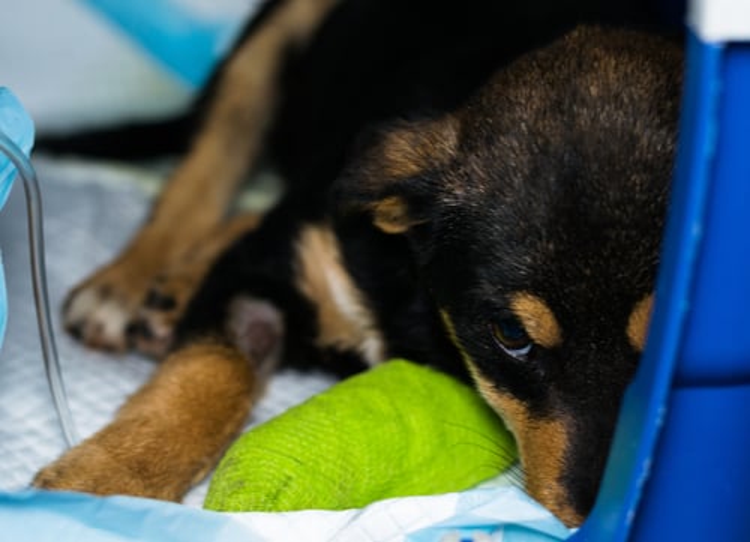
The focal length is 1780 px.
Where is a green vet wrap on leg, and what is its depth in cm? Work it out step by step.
Position in the image: (366, 445)
Opposite edges: (213, 478), (498, 421)
Size in the image = sqrt((498 - 213)^2 + (478 - 421)^2) = 291 px
True size: about 9.0 cm
Distance = focal length * true size / size in the image = 1780 * 9.0 / 291 = 55.1 cm
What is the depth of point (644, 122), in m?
0.528
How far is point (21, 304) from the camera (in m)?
0.684
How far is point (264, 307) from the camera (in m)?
0.654
